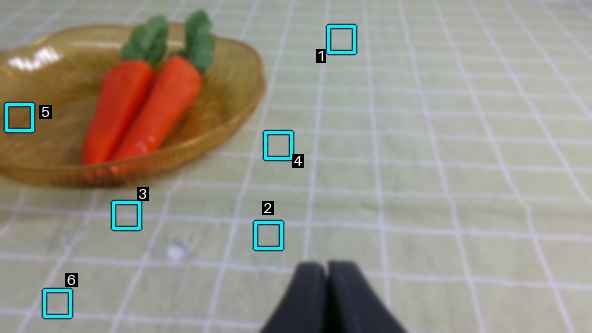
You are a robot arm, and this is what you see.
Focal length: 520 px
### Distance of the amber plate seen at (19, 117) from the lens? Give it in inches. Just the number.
17.4

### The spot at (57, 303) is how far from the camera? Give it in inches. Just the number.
11.3

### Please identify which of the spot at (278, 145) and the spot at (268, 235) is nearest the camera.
spot at (268, 235)

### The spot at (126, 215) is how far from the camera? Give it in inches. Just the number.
13.6

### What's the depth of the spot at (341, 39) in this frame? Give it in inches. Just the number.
23.3

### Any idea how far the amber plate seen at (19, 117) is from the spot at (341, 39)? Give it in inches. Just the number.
13.2

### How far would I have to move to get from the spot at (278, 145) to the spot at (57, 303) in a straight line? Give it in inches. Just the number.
7.6

